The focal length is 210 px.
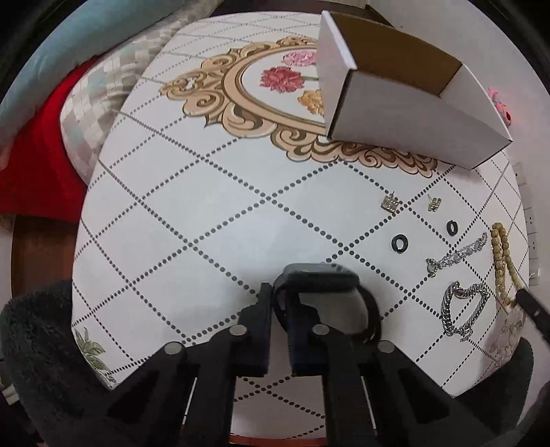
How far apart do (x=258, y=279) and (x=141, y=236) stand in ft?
0.320

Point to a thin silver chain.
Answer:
[457,253]

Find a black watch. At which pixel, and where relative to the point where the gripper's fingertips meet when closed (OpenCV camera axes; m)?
[322, 275], offset (0.026, -0.011, -0.015)

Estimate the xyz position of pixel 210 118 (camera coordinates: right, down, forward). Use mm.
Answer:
(-58, -101, 160)

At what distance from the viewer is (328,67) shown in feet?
0.413

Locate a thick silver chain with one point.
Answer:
(462, 309)

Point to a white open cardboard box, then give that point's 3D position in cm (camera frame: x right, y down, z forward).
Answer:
(405, 103), at (8.8, -8.9, 10.4)

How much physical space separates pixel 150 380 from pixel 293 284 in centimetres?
8.7

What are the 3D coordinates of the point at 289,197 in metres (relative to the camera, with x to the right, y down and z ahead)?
(0.009, -0.025, 0.145)

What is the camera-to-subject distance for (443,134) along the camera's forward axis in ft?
0.393

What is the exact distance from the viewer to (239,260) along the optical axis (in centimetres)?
13.7

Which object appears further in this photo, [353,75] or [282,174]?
[282,174]

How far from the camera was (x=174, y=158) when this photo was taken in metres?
0.153

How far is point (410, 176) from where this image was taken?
0.490ft

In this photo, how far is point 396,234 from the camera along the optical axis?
5.51 inches

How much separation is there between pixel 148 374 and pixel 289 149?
162 millimetres

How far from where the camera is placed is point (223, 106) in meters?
0.163

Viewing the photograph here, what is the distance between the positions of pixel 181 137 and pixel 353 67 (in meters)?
0.145

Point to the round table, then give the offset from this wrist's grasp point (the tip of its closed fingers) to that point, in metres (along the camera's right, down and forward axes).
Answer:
(206, 206), offset (-0.050, -0.054, 0.014)

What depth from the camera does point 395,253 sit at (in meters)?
0.137

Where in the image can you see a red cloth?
[41,144]

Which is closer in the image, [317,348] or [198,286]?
[317,348]

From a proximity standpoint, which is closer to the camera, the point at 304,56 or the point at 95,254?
the point at 95,254
